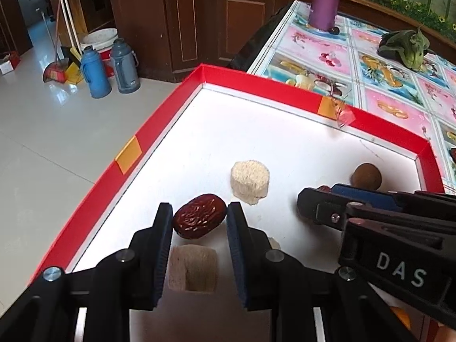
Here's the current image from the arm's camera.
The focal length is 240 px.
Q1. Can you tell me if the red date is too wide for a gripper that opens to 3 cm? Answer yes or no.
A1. No

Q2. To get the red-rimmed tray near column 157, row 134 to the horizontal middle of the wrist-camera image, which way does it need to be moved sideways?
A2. Right

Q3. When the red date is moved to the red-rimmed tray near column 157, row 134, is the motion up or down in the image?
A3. Up

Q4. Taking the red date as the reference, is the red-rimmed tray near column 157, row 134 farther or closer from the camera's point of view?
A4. Farther

